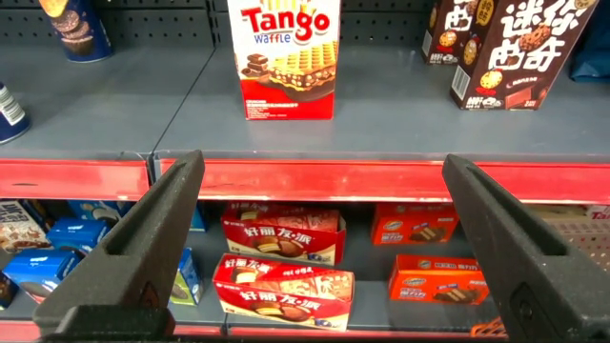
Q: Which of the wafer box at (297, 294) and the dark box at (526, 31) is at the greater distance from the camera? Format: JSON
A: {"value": "wafer box"}
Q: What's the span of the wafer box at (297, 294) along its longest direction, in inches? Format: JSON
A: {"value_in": 8.2}
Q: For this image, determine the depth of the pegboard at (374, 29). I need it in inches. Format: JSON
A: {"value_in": 18.4}
